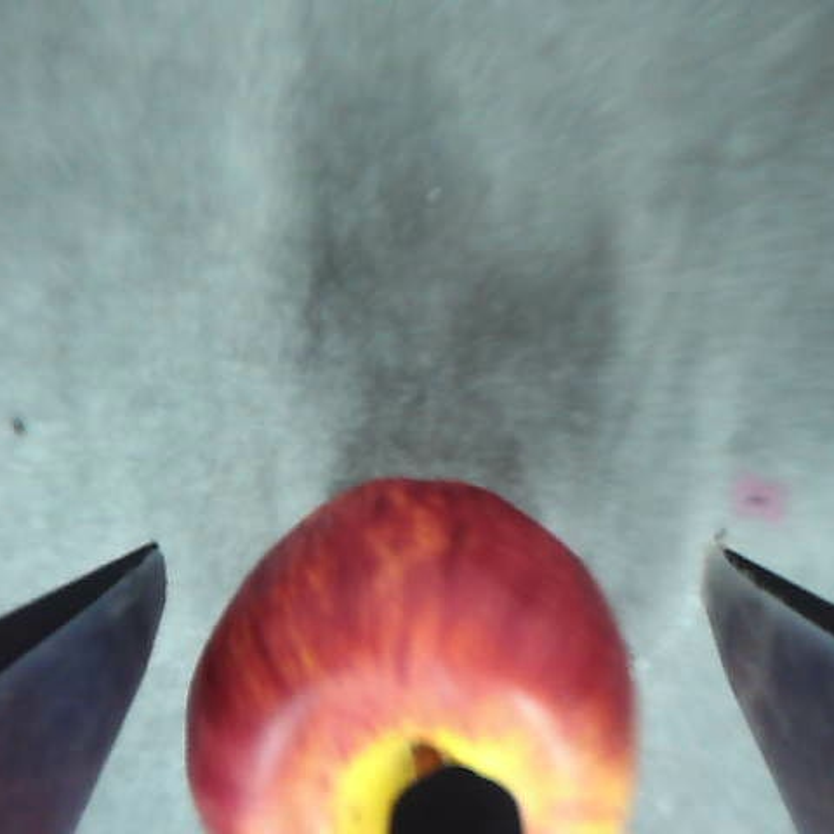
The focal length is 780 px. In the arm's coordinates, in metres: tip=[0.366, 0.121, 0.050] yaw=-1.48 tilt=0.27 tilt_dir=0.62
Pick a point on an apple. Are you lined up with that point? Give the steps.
Apple: pixel (410, 668)
Where the gripper would land: (444, 565)
Gap right in the image ~ 0.000 m
Gap up in the image ~ -0.004 m
Image right, in the arm's axes = (cos(yaw), sin(yaw)) = (cos(-1.48), sin(-1.48)) = (0.091, -0.996)
Image up, in the arm's axes = (-sin(yaw), cos(yaw)) = (0.996, 0.091)
Move = gap right * image right + gap up * image up = 0.000 * (0.091, -0.996) + (-0.004) * (0.996, 0.091) = (-0.004, 0.000) m
Target = tip + move = (0.366, 0.121) + (-0.004, 0.000) = (0.362, 0.121) m
Length of the move = sqrt((-0.004)**2 + 0.000**2) = 0.004 m
Lined up (within 0.02 m)? 0.004 < 0.02, so yes
